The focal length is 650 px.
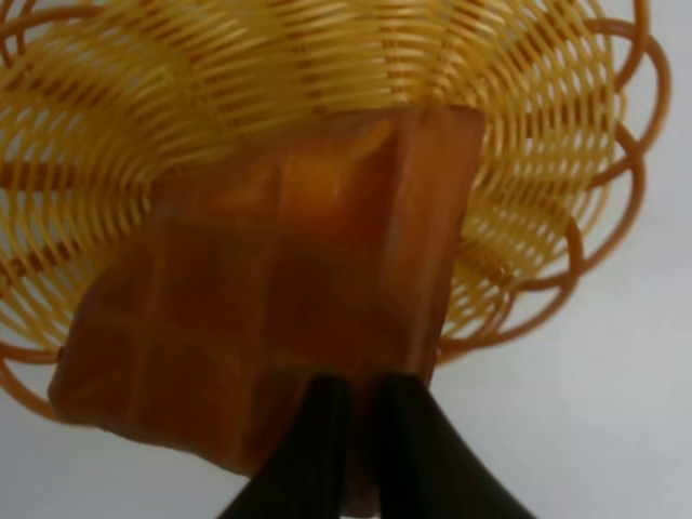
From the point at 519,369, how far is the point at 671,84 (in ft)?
0.298

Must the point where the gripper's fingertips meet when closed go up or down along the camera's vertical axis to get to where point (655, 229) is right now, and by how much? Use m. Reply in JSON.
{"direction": "up", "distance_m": 0.040}

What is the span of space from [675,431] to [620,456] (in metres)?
0.018

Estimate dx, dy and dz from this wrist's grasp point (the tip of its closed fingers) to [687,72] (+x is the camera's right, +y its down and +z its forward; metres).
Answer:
(0.091, -0.084, 0.063)

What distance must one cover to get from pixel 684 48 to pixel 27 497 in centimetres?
22.7

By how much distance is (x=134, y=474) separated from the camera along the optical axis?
0.628 ft

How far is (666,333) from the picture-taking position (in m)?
0.191

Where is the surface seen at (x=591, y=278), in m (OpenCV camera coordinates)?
(0.072, 0.004, 0.189)

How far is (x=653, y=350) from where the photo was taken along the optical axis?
0.629 ft

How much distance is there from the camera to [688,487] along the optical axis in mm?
197

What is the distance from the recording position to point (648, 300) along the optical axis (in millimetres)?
190

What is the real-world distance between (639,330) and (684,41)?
0.082 meters

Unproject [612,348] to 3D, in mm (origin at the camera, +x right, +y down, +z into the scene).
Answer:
(78, 25, 191)

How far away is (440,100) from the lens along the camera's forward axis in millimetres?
162

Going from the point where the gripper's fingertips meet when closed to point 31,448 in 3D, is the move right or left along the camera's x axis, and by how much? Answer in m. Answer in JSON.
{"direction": "left", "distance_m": 0.095}

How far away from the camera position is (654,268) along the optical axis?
18.9 cm

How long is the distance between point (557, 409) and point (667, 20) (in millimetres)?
114

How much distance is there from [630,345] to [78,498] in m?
0.167

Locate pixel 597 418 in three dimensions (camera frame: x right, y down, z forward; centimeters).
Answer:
(7.4, 4.6, 19.3)

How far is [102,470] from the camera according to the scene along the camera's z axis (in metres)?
0.192

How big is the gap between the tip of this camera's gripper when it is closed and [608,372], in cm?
10.3

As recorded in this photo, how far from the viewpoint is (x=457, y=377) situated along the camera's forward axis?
0.195m
